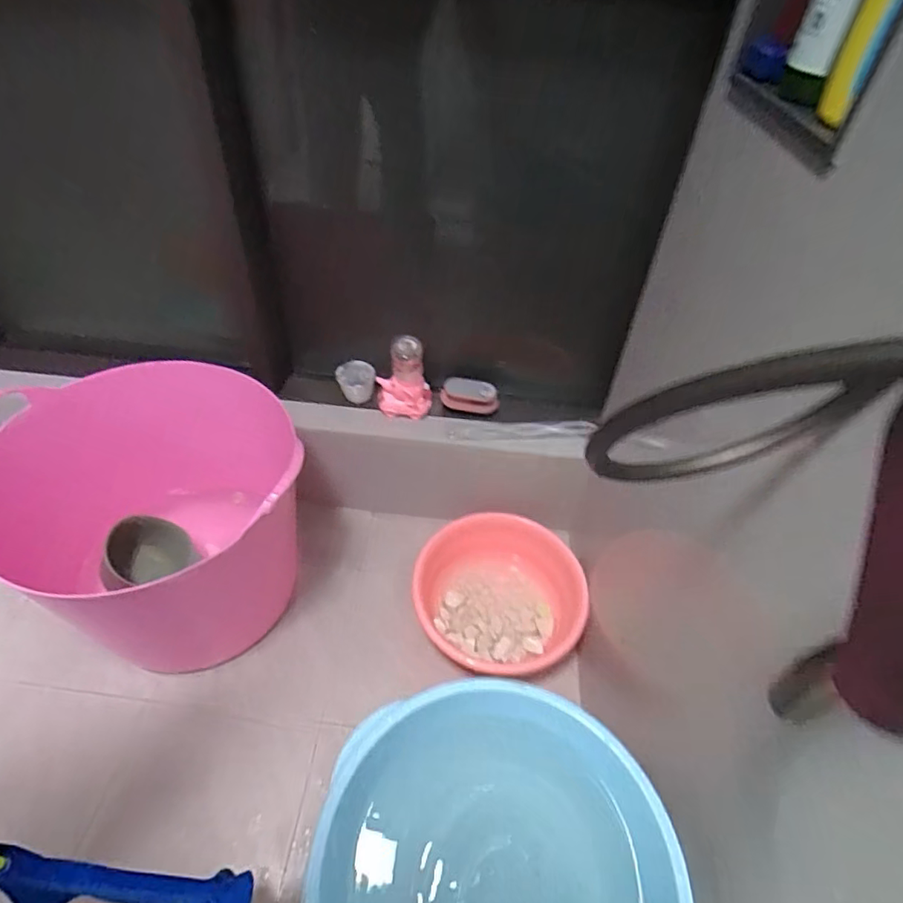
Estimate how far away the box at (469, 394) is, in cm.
107.3
